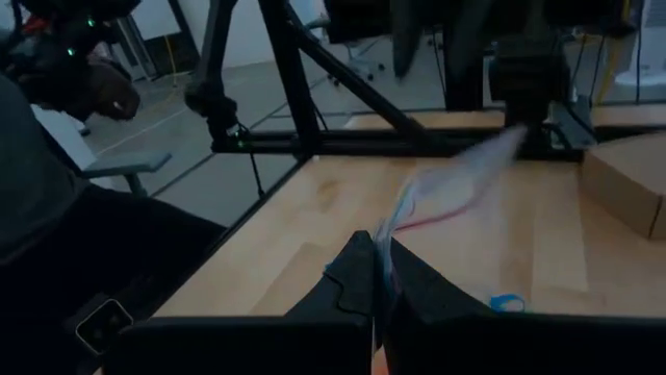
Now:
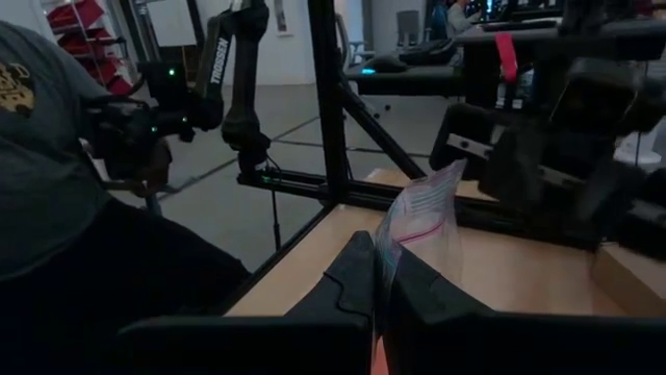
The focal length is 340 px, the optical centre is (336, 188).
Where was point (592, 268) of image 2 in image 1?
[581, 180]
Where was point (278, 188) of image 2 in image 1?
[253, 150]
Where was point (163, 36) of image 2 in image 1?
[145, 27]
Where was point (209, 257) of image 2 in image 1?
[195, 231]
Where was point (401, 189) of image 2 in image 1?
[375, 131]
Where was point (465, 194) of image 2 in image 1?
[445, 127]
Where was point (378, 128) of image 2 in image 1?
[338, 64]
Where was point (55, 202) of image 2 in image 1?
[21, 191]
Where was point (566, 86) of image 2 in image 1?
out of view
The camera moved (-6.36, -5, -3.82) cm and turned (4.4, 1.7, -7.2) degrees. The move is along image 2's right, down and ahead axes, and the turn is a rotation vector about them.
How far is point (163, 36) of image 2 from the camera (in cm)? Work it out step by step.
In image 1: (145, 27)
Lens distortion: small
Corrected for the turn = (145, 27) rotated by (-4.4, -1.7, 7.2) degrees = (158, 33)
Parallax in x = 158 − 163 = -5 px, too small to triangulate
Depth ≈ 541.7 cm
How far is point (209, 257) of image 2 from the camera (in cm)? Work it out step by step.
In image 1: (195, 231)
Lens distortion: small
Corrected for the turn = (195, 231) rotated by (-4.4, -1.7, 7.2) degrees = (175, 239)
Parallax in x = 175 − 209 = -34 px
Pixels from centre = 175 − 336 = -161 px
Depth = (focal length × move right − pixels from centre × move ahead) ÷ parallax = (340 × (-6.36) − (-161) × (-3.82)) ÷ (-34) = (-2162.4 − 615.02) ÷ (-34) = -2777.42 ÷ (-34) = 81.7 cm
